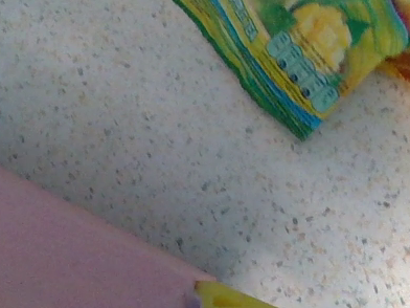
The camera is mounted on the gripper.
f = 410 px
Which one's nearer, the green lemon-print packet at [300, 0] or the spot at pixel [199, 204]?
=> The green lemon-print packet at [300, 0]
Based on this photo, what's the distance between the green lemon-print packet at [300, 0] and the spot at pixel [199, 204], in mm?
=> About 108 mm
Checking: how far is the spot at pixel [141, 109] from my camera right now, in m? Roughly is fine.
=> About 0.22 m
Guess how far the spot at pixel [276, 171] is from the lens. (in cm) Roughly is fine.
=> About 21 cm
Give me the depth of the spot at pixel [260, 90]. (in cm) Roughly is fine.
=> About 20 cm
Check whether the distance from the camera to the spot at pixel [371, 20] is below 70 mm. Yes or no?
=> No
